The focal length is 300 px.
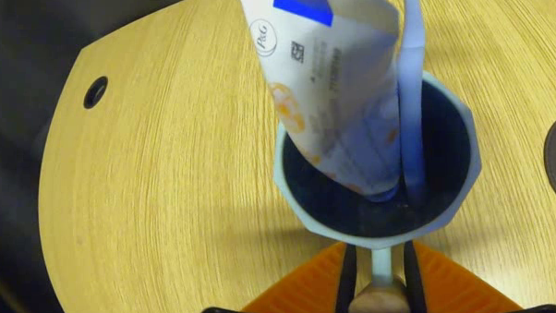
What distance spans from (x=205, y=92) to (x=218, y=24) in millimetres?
128

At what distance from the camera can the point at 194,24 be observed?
392 mm

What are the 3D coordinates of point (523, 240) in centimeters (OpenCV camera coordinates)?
(17.4, 8.2, 15.8)

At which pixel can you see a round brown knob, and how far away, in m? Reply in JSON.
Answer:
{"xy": [380, 311], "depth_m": 0.092}

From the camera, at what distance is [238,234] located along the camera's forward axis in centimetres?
25.5

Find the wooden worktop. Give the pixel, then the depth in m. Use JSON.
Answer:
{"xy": [168, 166], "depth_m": 0.311}

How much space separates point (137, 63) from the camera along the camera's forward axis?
410 mm

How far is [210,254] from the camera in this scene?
260 mm

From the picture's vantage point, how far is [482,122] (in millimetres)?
202

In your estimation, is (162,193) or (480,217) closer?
(480,217)

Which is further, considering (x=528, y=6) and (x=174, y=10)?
(x=174, y=10)

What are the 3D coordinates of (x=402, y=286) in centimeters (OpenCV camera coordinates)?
(4.7, 6.6, 10.8)

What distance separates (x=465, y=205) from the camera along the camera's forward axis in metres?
0.188

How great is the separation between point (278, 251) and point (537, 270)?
0.686 ft

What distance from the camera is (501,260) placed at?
6.34 inches

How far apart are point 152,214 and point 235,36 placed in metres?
0.257

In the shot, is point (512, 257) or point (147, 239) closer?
point (512, 257)

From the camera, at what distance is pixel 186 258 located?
0.266m

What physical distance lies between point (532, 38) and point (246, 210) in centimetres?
35.7
